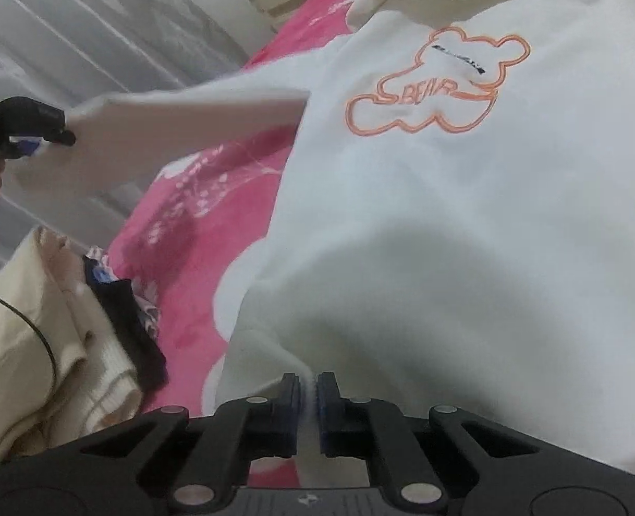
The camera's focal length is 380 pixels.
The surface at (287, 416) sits 9.0 cm from the camera.
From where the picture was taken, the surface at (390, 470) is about 5.9 cm away.
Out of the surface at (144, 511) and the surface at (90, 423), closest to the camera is the surface at (144, 511).
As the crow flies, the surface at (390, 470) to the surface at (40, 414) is 35.0 cm.
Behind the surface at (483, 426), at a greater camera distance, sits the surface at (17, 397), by 18.0 cm.
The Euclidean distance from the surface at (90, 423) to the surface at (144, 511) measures 30.4 cm.
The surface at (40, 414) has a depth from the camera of 26.2 cm.
